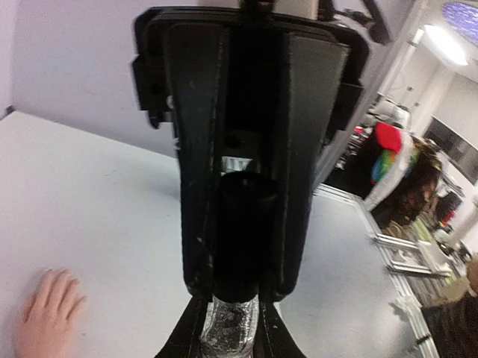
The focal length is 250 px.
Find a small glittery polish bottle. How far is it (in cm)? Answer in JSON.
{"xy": [230, 332], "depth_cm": 6.7}
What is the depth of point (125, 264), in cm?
39.8
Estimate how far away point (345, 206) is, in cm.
85.1
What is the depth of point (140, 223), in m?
0.485
